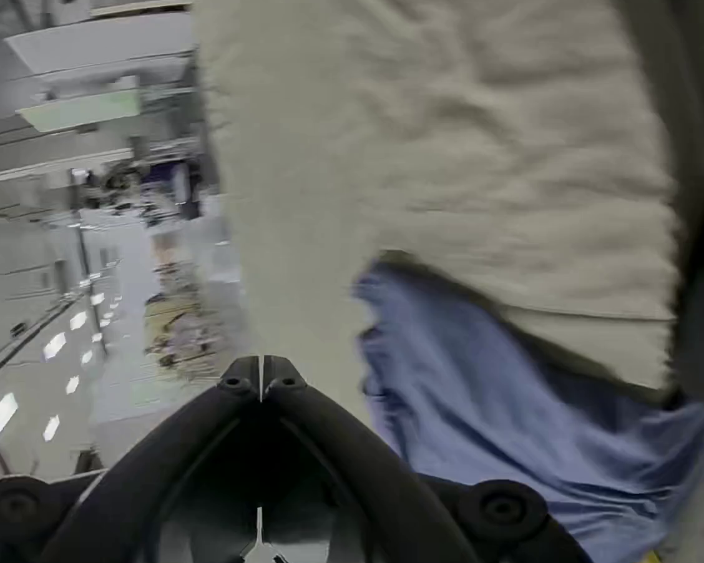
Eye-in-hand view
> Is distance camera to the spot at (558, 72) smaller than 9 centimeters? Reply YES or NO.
NO
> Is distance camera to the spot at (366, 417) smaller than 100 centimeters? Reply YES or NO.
YES
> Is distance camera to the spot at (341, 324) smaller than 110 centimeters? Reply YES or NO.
YES
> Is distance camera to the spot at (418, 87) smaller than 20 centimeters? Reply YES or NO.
NO
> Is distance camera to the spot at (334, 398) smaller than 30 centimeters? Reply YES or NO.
NO
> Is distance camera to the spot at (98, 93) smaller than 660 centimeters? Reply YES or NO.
YES
